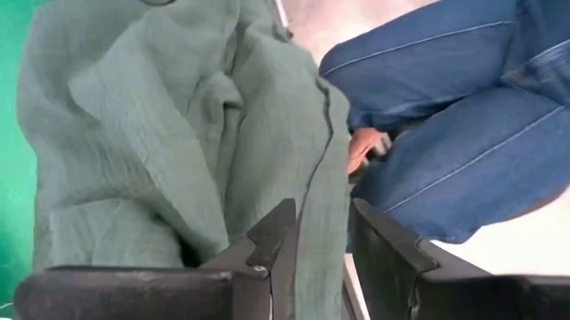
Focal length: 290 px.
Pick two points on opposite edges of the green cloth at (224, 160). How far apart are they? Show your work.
Physical size ≈ 23.7 cm
Edges: (37, 160), (346, 160)
Size in pixels = 346 − 37 = 309 px
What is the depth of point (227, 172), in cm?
24.7
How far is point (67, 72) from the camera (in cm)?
21.5
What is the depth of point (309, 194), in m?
0.238
